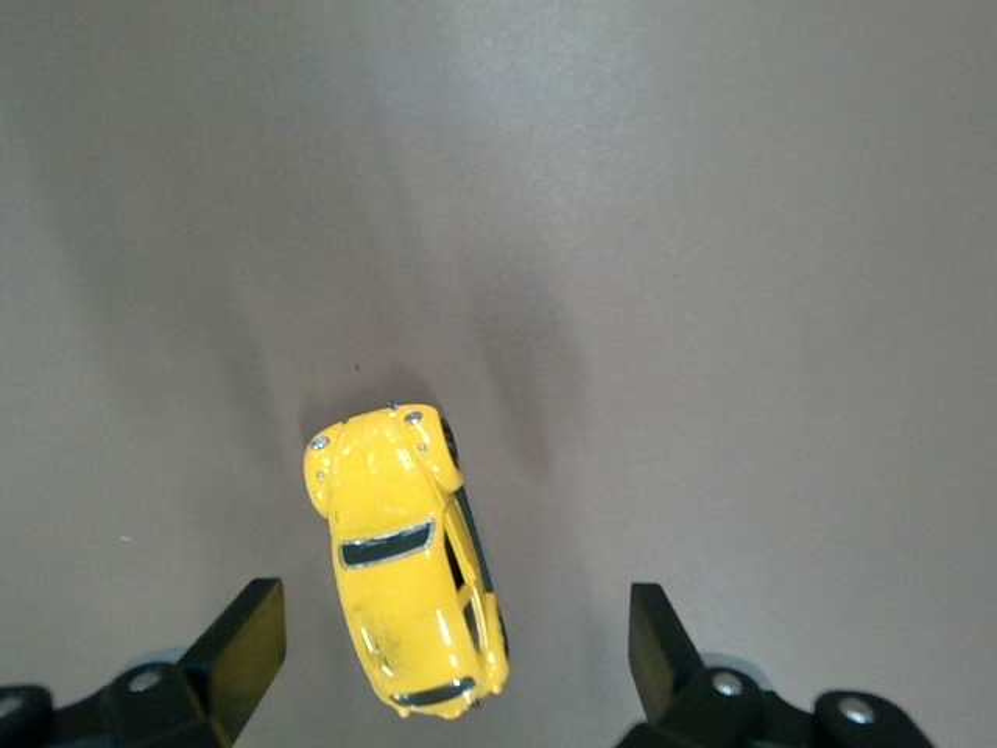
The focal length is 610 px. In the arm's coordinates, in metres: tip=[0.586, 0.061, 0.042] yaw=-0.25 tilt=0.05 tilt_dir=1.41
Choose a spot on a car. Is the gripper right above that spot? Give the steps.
Car: at (402, 557)
Where the gripper would land: (467, 560)
Offset right in the image ≈ -0.018 m
Offset up in the image ≈ 0.006 m
Image right, in the arm's axes = (cos(yaw), sin(yaw)) = (cos(-0.25), sin(-0.25)) = (0.969, -0.247)
Image up, in the arm's axes = (-sin(yaw), cos(yaw)) = (0.247, 0.969)
Move = offset right × image right + offset up × image up = -0.018 × (0.969, -0.247) + 0.006 × (0.247, 0.969) = (-0.016, 0.010) m
Target = tip + move = (0.586, 0.061) + (-0.016, 0.010) = (0.570, 0.071) m
Length of the move = √((-0.016)² + 0.010²) = 0.019 m
Lined up (within 0.02 m)? 0.019 < 0.02, so yes
